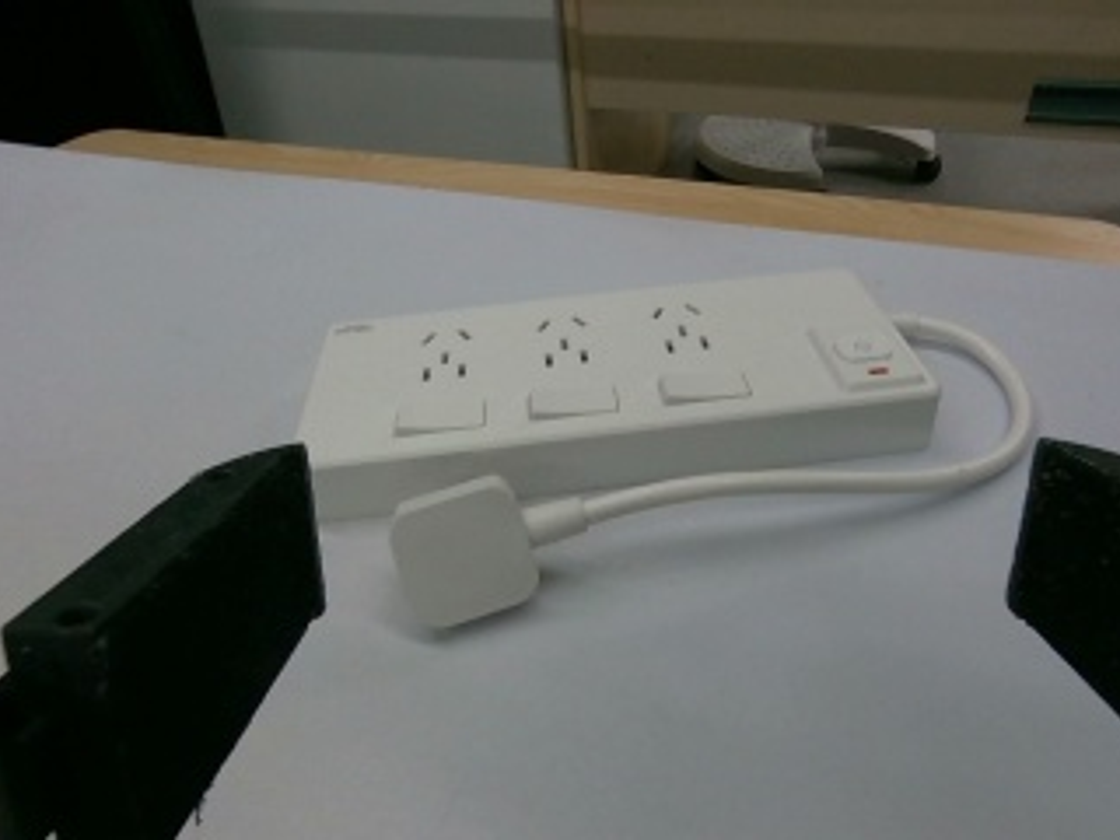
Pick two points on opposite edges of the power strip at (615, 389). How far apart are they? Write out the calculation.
Actual span ≈ 20.9 cm
Edge pixels: (301, 426), (916, 355)
Apparent span = √((916 - 301)² + (426 - 355)²) = 619 px
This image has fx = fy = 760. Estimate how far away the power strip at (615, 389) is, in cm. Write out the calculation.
Depth = focal length × actual span / apparent span = 760 × 20.9 / 619 = 25.7 cm
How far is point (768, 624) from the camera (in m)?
0.21
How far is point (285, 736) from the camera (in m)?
0.19
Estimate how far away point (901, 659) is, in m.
0.20
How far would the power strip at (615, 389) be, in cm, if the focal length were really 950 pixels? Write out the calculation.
Depth = focal length × actual span / apparent span = 950 × 20.9 / 619 = 32.1 cm
